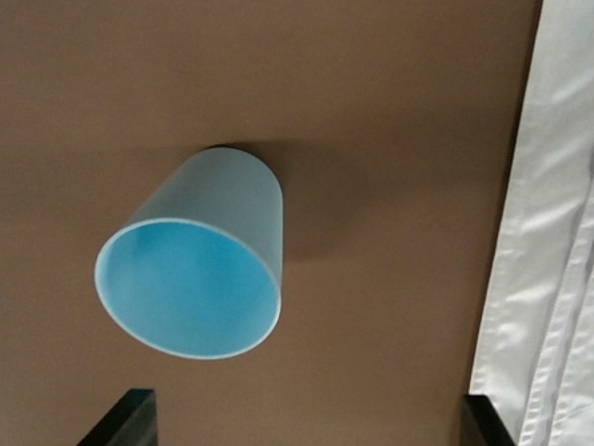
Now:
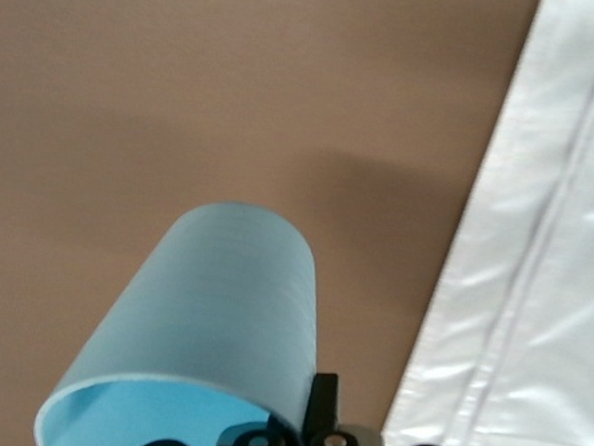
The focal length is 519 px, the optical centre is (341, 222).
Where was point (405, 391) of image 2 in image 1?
[501, 253]
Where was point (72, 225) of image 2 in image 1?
[76, 152]
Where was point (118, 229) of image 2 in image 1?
[127, 143]
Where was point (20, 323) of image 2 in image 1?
[60, 281]
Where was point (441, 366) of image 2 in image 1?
[541, 211]
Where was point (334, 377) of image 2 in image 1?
on the gripper
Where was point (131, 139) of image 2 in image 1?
[107, 23]
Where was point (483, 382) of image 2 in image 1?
out of view
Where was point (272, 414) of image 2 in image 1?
on the gripper
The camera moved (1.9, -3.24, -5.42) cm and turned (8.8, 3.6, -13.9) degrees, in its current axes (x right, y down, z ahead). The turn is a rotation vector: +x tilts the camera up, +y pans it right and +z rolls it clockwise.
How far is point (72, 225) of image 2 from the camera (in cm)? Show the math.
Match in image 1: (76, 152)
Lens distortion: small
Without the rotation = (76, 152) rotated by (-8.8, -3.6, 13.9) degrees = (55, 164)
Shift in y = 164 - 225 = -61 px
Pixels from centre = 164 - 222 = -58 px
Depth = (focal length * move down - pixels from centre * move ahead) / shift = (519 * (-3.24) - (-58) * (-5.42)) / (-61) = (-1681.56 - 314.36) / (-61) = -1995.92 / (-61) = 32.7 cm
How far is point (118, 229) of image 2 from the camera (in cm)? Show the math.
Match in image 1: (127, 143)
Lens distortion: small
Without the rotation = (127, 143) rotated by (-8.8, -3.6, 13.9) degrees = (109, 168)
Shift in y = 168 - 229 = -61 px
Pixels from centre = 168 - 222 = -54 px
Depth = (focal length * move down - pixels from centre * move ahead) / shift = (519 * (-3.24) - (-54) * (-5.42)) / (-61) = (-1681.56 - 292.68) / (-61) = -1974.24 / (-61) = 32.4 cm
